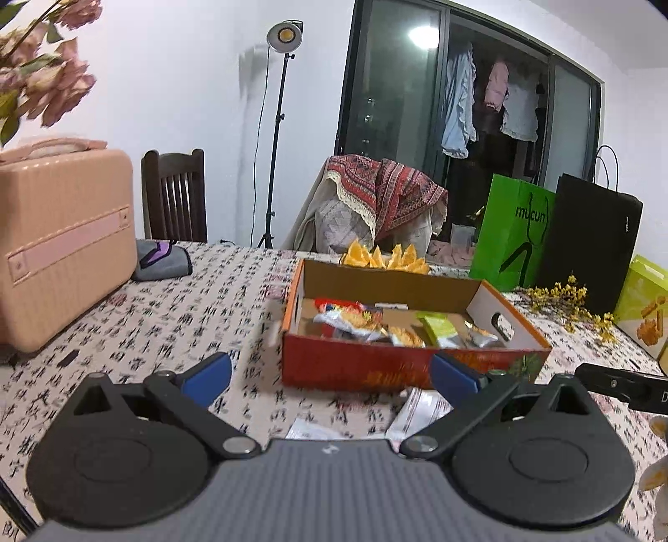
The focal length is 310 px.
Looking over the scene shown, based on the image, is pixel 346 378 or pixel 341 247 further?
pixel 341 247

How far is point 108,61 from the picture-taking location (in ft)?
1.45

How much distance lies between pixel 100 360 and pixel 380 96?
6.989ft

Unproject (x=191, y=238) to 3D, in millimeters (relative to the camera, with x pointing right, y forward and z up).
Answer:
(-524, 1084, 147)

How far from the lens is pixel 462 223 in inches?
136.94

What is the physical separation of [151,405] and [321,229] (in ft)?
3.83

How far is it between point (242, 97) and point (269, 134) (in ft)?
0.97

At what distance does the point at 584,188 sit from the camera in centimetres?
55.5

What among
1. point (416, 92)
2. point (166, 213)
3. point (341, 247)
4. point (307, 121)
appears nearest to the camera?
point (166, 213)

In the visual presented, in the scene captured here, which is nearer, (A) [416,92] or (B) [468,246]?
(A) [416,92]

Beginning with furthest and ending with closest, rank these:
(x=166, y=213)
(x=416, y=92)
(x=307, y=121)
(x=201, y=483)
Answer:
(x=416, y=92) > (x=307, y=121) > (x=166, y=213) > (x=201, y=483)

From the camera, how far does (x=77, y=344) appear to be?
301 millimetres

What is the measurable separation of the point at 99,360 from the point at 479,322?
1.867 feet

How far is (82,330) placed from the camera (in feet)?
1.08

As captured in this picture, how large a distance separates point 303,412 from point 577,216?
75.0 centimetres

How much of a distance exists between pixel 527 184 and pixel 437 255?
2.72m

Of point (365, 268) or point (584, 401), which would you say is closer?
point (584, 401)

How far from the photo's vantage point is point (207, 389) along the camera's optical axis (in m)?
0.11

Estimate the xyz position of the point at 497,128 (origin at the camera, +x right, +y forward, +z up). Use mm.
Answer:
(1746, 2670, 1573)

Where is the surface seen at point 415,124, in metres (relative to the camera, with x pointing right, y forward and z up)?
(0.579, 1.927, 1.061)

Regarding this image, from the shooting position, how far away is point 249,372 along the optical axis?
33.4cm

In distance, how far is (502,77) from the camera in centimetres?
208.8

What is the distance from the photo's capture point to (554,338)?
1.572ft
